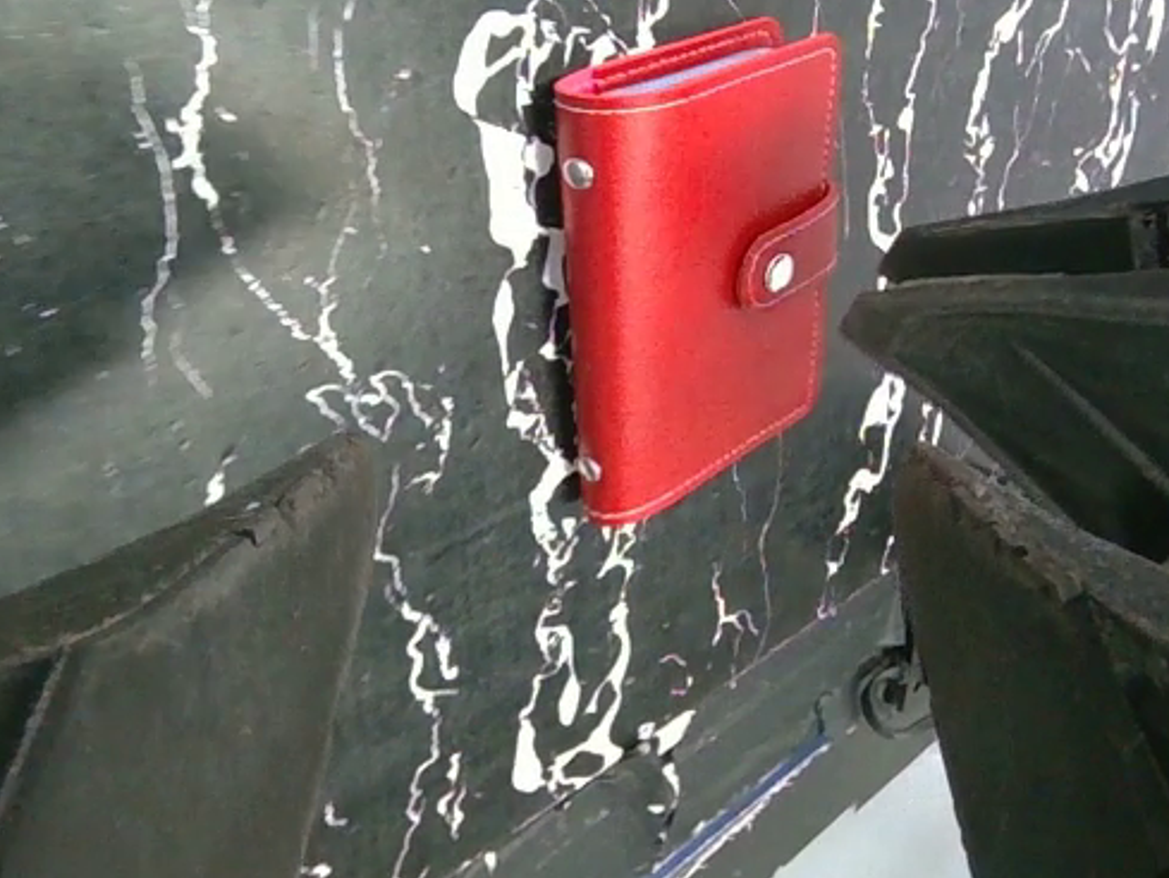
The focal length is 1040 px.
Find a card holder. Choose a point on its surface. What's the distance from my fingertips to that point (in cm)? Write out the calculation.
Where the fingertips would meet: at (629, 456), depth ≈ 14.9 cm
Card holder: at (696, 120), depth ≈ 21.1 cm
Ahead = object depth - fingertip depth = 21.1 - 14.9 = 6.2 cm
Right of the fingertips ≈ 1.3 cm
Down from the fingertips ≈ -6.1 cm
Total distance = sqrt(ahead^2 + right^2 + down^2) = sqrt(6.2^2 + 1.3^2 + (-6.1)^2) = 8.8 cm
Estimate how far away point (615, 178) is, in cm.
20.5
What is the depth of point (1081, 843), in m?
0.083
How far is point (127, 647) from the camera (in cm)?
7.7
